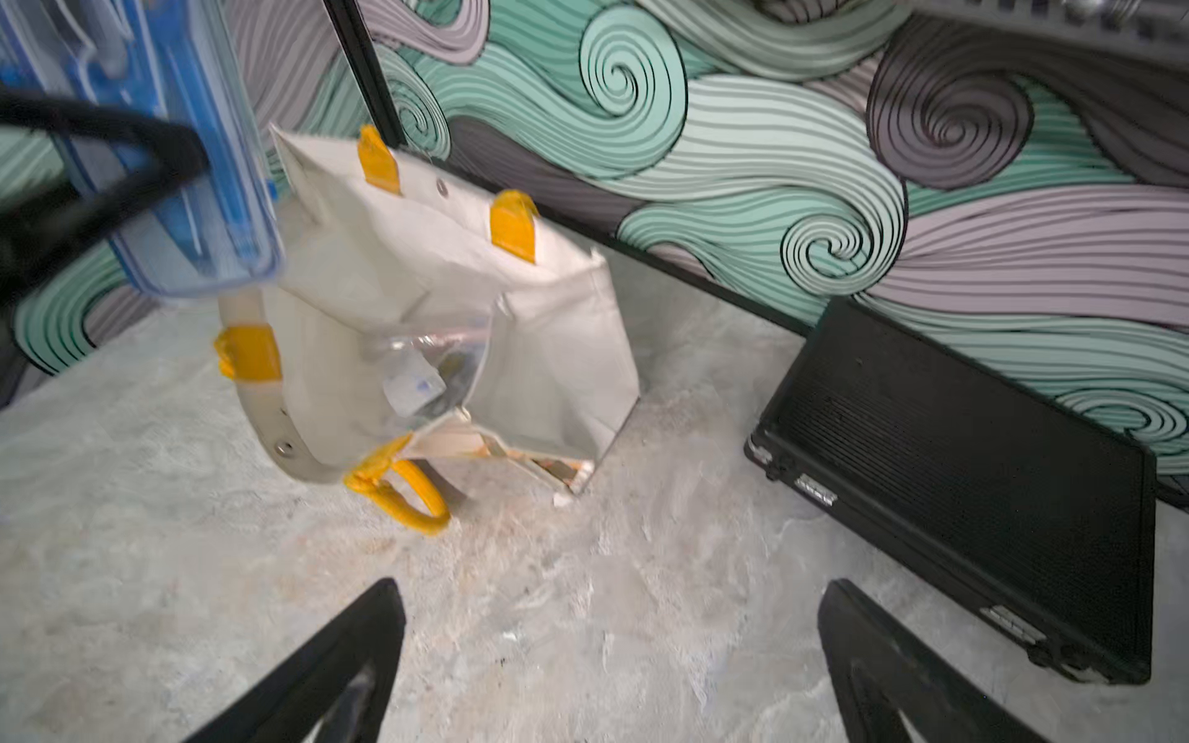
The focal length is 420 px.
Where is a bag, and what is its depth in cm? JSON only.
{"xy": [406, 249], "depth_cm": 38.6}
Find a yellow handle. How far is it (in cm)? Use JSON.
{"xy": [365, 481], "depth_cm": 26.1}
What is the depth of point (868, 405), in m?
0.406
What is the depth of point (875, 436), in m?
0.387
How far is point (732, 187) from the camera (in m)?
0.481
